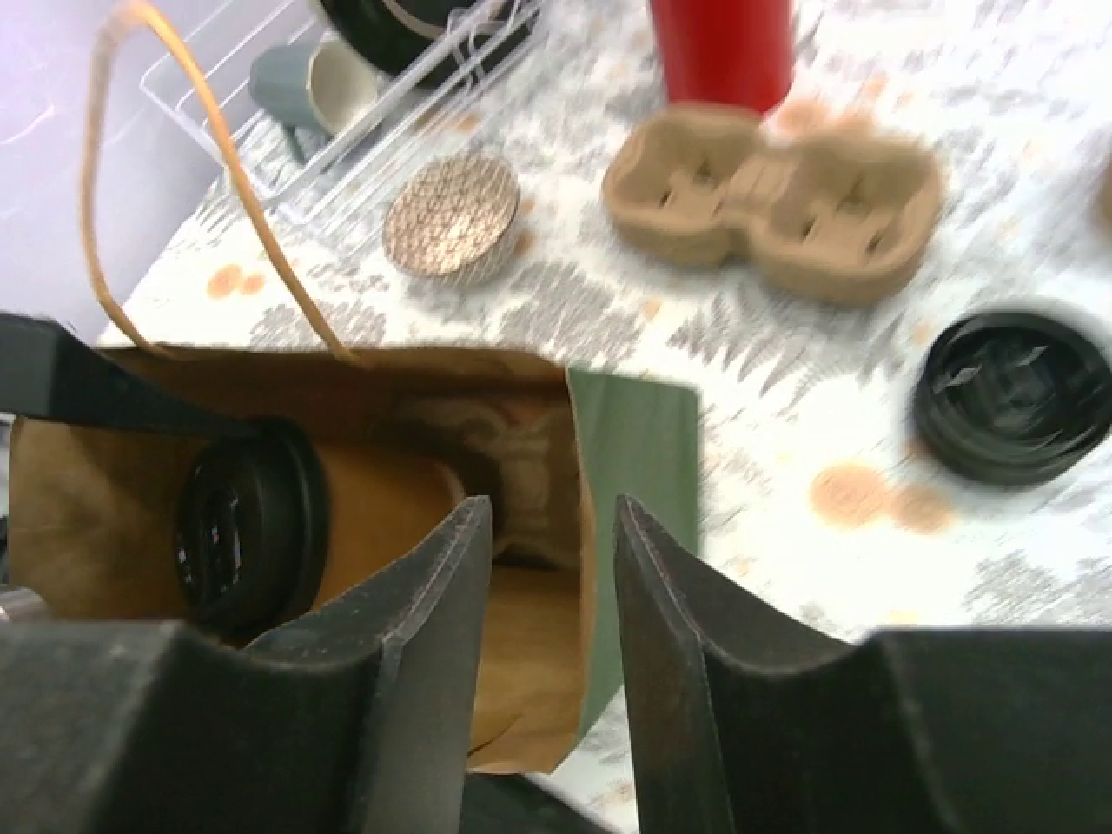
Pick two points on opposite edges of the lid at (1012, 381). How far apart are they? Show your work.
Physical span ≈ 9.2 cm
Endpoints: (1012, 311), (1012, 485)
Span in pixels = 485 - 311 = 174 px
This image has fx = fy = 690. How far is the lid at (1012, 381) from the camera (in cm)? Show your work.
Depth = focal length × physical span / span in pixels = 690 × 9.2 / 174 = 36.5 cm
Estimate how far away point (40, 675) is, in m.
0.032
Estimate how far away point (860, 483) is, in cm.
41.8
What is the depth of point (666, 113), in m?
0.488
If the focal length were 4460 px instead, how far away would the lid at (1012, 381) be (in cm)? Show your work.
Depth = focal length × physical span / span in pixels = 4460 × 9.2 / 174 = 235.8 cm
